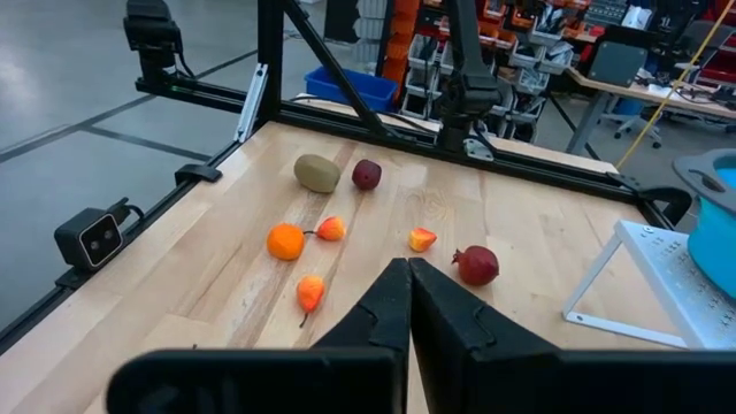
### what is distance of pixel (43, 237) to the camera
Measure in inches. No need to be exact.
58 in.

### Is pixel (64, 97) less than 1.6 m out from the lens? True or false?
False.

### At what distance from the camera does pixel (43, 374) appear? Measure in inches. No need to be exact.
11 in.

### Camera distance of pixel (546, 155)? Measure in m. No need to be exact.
0.79 m.

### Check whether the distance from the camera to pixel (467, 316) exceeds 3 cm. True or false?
True.

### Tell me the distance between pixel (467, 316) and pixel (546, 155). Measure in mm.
818 mm.

